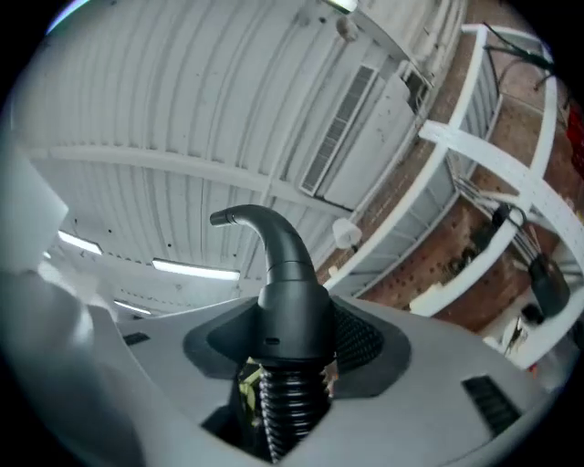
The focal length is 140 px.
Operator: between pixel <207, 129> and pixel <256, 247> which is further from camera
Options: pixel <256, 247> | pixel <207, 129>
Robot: pixel <256, 247>
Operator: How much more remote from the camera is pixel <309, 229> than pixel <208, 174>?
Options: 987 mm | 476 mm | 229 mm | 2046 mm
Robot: 987 mm
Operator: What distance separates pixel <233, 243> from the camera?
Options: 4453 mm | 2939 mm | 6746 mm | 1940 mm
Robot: 1940 mm
